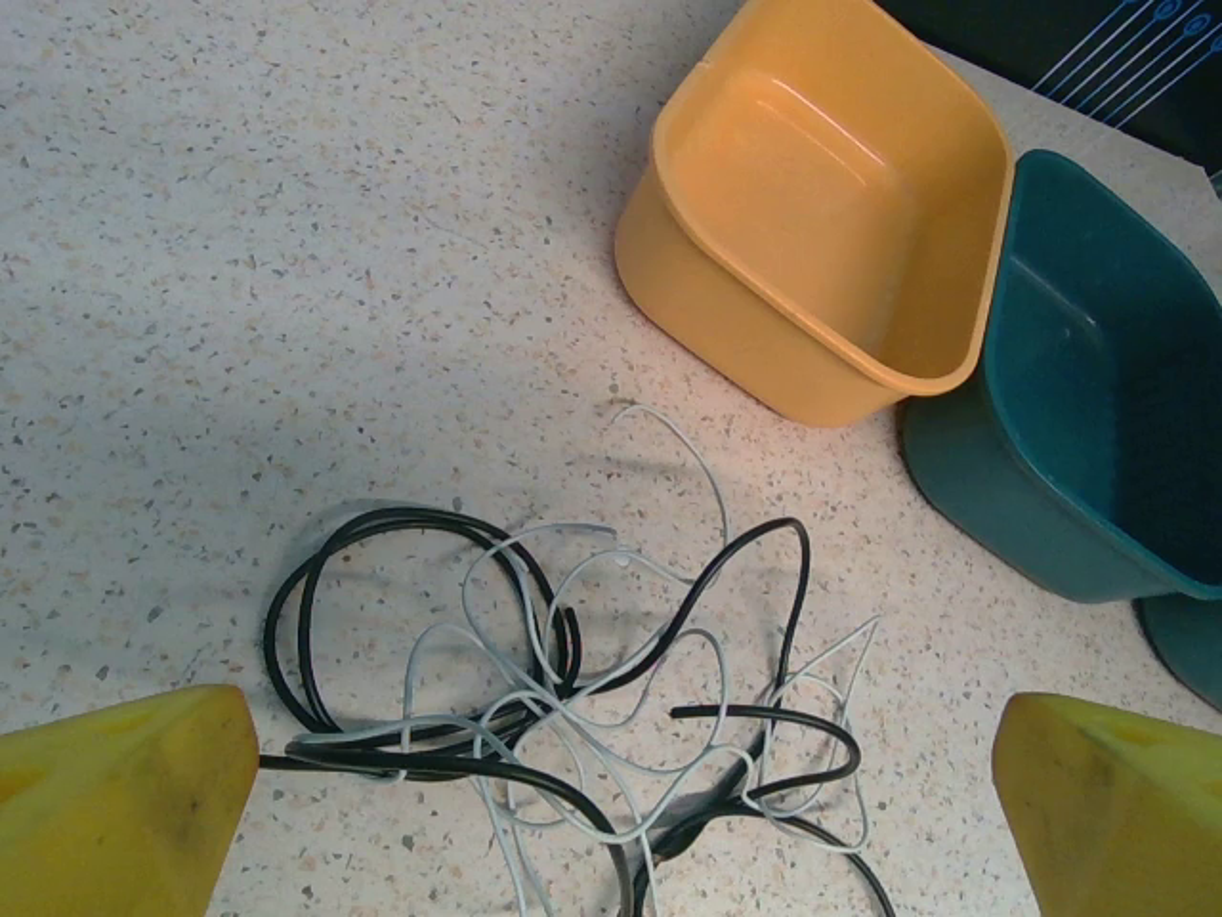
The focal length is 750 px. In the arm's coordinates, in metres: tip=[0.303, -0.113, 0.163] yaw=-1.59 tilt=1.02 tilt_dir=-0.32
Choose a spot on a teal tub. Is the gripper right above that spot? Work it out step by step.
Teal tub: at (1075, 453)
Spot straight below the gripper: (396, 789)
Offset right in the image: about 0.352 m
Offset up in the image: about 0.185 m
Image right, in the arm's axes = (cos(yaw), sin(yaw)) = (cos(-1.59), sin(-1.59)) = (-0.019, -1.000)
Image up, in the arm's axes = (-sin(yaw), cos(yaw)) = (1.000, -0.019)
Move = offset right * image right + offset up * image up = 0.352 * (-0.019, -1.000) + 0.185 * (1.000, -0.019) = (0.178, -0.356) m
New position = tip + move = (0.303, -0.113) + (0.178, -0.356) = (0.481, -0.469) m
Length of the move = sqrt(0.178^2 + (-0.356)^2) = 0.398 m
Lined up (within 0.02 m)? 0.398 >= 0.02, so no
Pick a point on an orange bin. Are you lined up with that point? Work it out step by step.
Orange bin: at (812, 224)
Spot straight below the gripper: (396, 789)
Offset right in the image: about 0.180 m
Offset up in the image: about 0.286 m
Image right, in the arm's axes = (cos(yaw), sin(yaw)) = (cos(-1.59), sin(-1.59)) = (-0.019, -1.000)
Image up, in the arm's axes = (-sin(yaw), cos(yaw)) = (1.000, -0.019)
Move = offset right * image right + offset up * image up = 0.180 * (-0.019, -1.000) + 0.286 * (1.000, -0.019) = (0.283, -0.185) m
New position = tip + move = (0.303, -0.113) + (0.283, -0.185) = (0.586, -0.298) m
Length of the move = sqrt(0.283^2 + (-0.185)^2) = 0.338 m
Lined up (within 0.02 m)? 0.338 >= 0.02, so no
